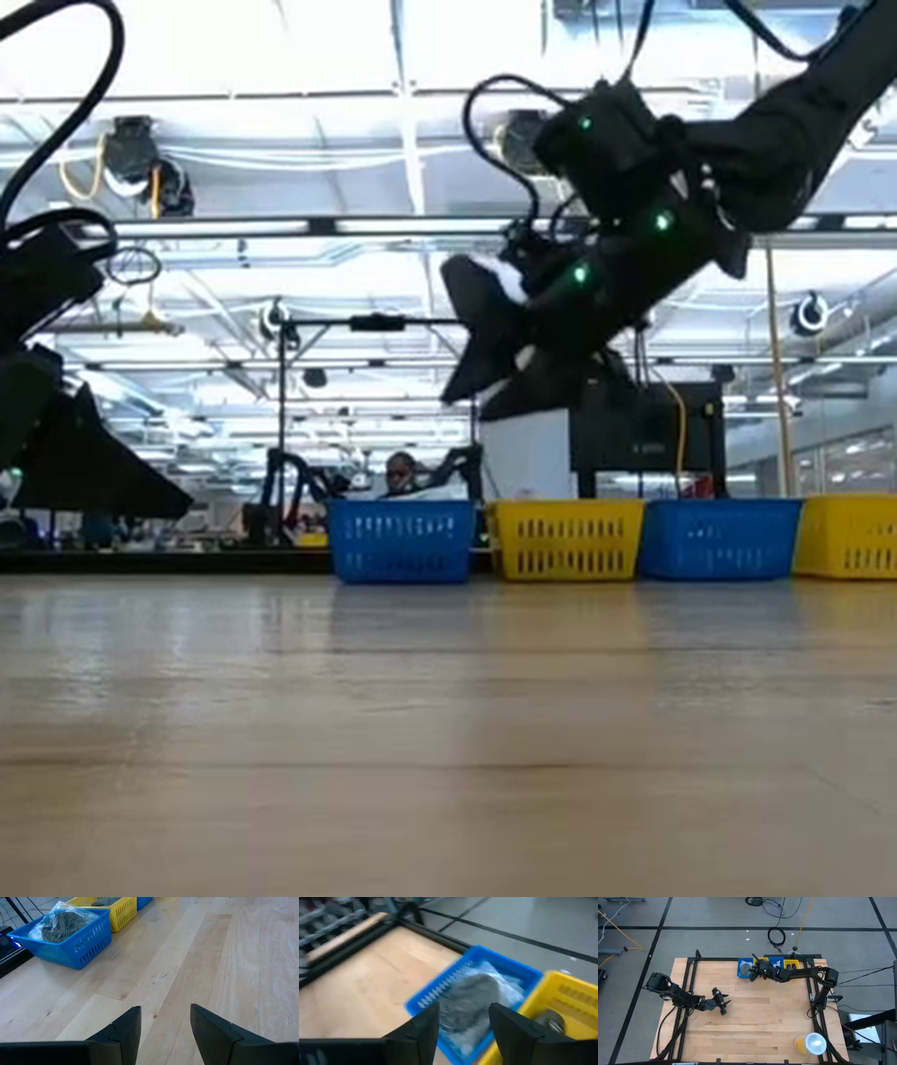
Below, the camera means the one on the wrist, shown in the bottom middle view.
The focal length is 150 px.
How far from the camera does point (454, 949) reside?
32.6 centimetres

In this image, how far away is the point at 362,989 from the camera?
310mm

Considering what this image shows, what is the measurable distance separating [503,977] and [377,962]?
0.964 ft

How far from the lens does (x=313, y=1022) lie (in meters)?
0.279

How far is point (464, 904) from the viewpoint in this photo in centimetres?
201.4

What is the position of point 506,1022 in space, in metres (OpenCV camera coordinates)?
(0.030, 0.021, 0.081)

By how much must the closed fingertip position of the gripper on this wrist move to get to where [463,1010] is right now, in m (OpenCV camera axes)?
(0.006, 0.015, 0.068)

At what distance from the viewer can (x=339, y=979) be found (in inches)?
13.70

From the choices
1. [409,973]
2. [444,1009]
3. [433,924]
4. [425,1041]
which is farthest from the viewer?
[433,924]

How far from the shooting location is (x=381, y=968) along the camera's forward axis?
34.2 cm

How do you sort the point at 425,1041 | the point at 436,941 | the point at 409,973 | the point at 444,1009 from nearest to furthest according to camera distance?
the point at 425,1041, the point at 444,1009, the point at 409,973, the point at 436,941

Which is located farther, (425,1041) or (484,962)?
(484,962)

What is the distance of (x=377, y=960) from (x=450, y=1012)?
26.7 centimetres

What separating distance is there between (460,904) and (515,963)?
210.2 cm

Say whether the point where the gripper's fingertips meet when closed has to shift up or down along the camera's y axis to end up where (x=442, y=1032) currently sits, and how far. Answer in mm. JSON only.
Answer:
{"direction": "down", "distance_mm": 37}

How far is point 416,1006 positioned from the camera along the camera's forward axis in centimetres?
19.8

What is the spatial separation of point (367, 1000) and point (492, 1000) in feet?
0.779

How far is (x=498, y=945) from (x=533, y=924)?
46.1 centimetres

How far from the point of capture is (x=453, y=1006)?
7.35 inches

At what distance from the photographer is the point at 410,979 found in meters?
0.301

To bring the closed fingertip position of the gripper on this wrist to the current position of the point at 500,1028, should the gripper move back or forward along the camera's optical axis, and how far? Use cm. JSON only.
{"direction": "back", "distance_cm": 2.1}

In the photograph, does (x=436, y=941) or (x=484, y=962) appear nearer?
(x=484, y=962)

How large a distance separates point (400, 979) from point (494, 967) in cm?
18.7

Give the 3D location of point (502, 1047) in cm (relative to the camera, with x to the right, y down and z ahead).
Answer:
(3.1, 3.8, 8.6)

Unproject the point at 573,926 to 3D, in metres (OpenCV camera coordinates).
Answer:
(1.136, -0.513, 1.380)

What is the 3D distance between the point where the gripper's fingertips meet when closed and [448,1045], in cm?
6.7

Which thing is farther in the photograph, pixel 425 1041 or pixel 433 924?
pixel 433 924
